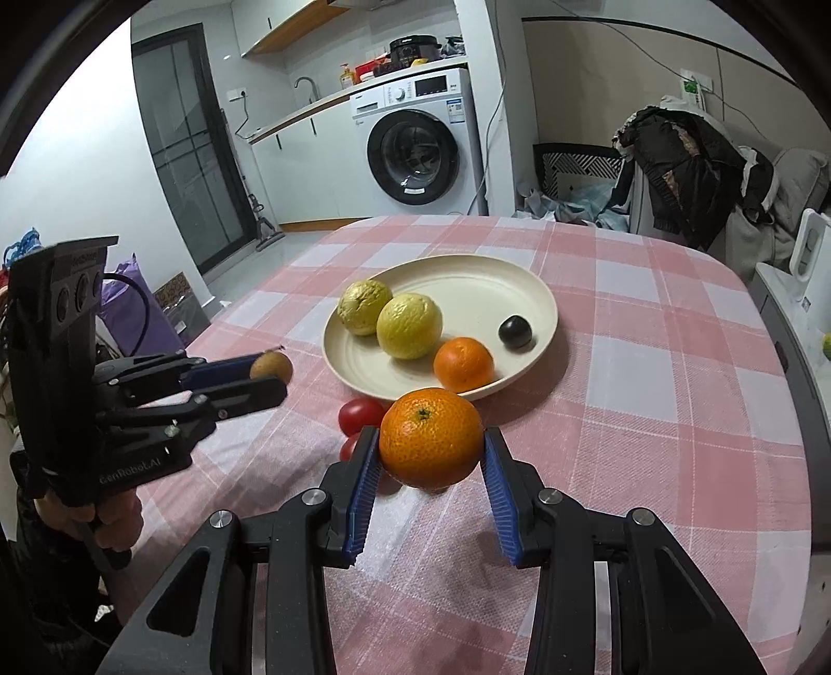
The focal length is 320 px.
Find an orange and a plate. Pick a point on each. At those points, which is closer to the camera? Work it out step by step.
Orange: pixel (431, 441), depth ≈ 10.3 cm
Plate: pixel (477, 291), depth ≈ 30.4 cm
Depths: 10.3 < 30.4
Closer: orange
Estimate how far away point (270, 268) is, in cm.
177.9
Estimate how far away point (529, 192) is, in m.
1.288
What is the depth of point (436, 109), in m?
1.010
